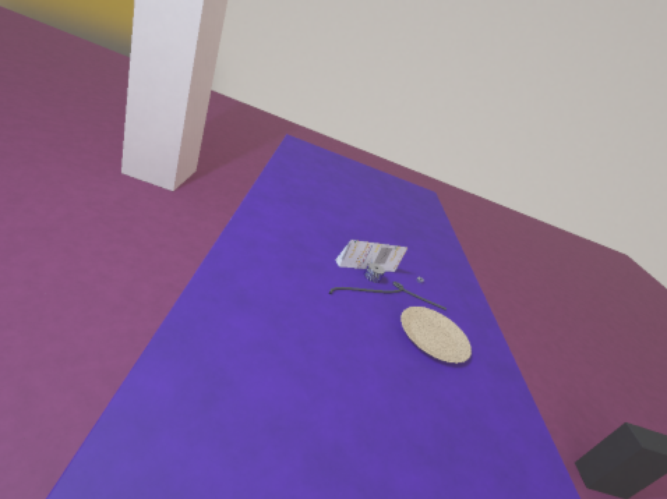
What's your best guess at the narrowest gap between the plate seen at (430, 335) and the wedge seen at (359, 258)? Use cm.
12cm
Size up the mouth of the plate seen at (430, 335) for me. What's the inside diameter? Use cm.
13cm
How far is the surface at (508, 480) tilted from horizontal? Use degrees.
0 degrees
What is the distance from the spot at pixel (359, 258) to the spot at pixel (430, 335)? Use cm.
20cm
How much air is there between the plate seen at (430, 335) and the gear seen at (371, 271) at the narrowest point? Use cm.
9cm
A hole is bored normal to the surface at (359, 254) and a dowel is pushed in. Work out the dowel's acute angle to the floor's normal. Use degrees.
90 degrees
